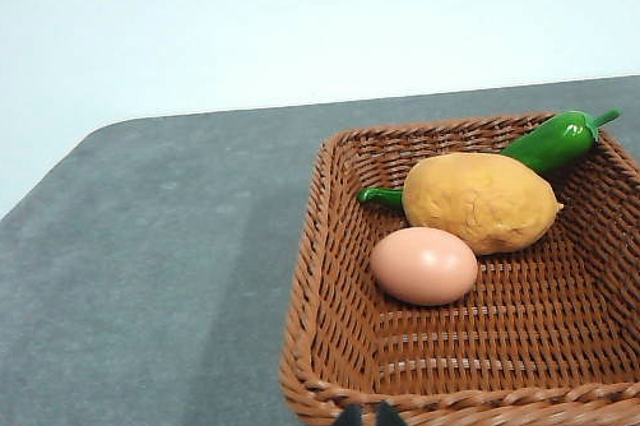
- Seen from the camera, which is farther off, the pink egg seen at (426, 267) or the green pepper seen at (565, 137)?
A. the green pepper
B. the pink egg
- A. the green pepper
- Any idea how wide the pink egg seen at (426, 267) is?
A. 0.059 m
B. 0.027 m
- A. 0.059 m
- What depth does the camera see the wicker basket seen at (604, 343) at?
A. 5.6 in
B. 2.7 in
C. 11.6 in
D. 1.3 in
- C. 11.6 in
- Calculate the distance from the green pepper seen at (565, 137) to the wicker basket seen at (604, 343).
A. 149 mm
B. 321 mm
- A. 149 mm
